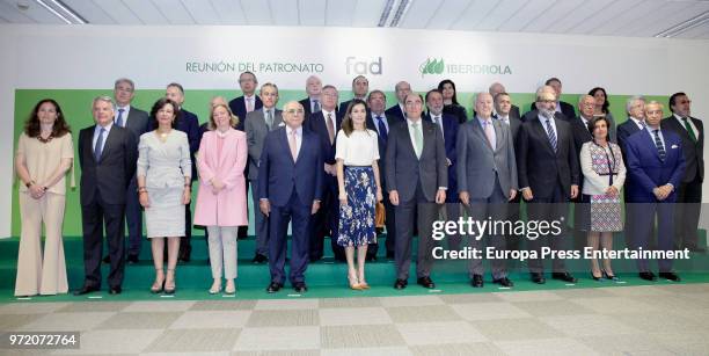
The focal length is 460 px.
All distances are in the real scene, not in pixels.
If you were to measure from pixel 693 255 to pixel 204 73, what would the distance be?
626cm

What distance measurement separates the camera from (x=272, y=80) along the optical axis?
6199 mm

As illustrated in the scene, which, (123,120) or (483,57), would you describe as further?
(483,57)

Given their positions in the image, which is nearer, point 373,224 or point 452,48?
point 373,224

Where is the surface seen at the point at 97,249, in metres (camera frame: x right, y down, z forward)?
(-2.35, 0.66, 4.23)

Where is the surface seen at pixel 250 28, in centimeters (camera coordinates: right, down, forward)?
(-139, -201, 619)

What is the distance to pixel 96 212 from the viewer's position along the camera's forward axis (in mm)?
4188

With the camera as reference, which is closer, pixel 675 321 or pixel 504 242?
pixel 675 321

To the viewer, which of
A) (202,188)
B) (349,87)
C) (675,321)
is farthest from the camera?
(349,87)

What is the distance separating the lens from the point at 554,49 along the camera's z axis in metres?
6.54

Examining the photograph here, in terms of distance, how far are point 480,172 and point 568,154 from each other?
38.4 inches

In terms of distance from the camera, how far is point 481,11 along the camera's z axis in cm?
575

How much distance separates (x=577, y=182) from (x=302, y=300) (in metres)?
2.91

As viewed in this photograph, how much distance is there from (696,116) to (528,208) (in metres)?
4.31

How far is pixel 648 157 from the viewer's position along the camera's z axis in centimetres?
475

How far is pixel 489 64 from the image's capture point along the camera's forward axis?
6.44 metres

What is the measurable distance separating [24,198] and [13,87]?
8.86 feet

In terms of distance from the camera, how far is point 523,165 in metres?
4.50

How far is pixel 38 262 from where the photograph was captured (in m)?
4.16

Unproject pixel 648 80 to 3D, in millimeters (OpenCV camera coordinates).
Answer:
(4280, -1418, 6715)

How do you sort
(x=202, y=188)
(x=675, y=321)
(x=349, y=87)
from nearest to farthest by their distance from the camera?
1. (x=675, y=321)
2. (x=202, y=188)
3. (x=349, y=87)

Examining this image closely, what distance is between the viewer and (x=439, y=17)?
19.7 ft

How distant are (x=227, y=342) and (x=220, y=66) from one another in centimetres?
429
